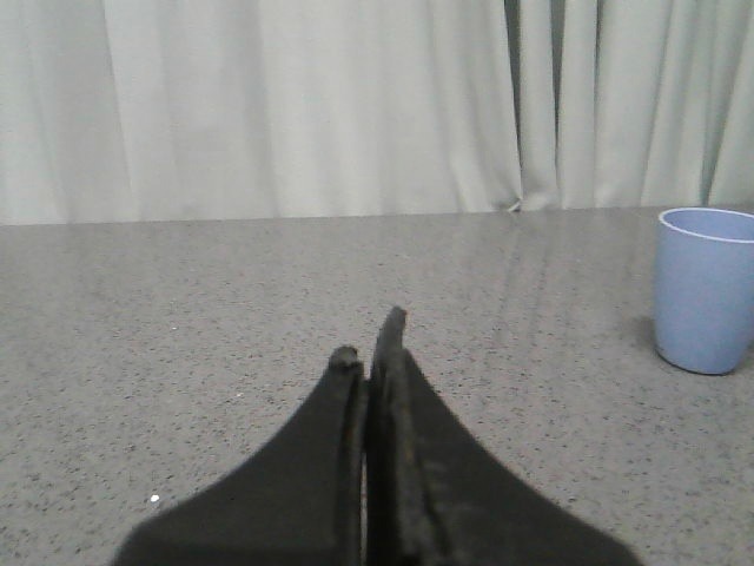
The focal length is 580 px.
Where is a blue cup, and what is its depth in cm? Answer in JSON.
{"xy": [705, 244], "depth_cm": 37.7}
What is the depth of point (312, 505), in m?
0.063
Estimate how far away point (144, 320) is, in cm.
50.0
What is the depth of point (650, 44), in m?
0.756
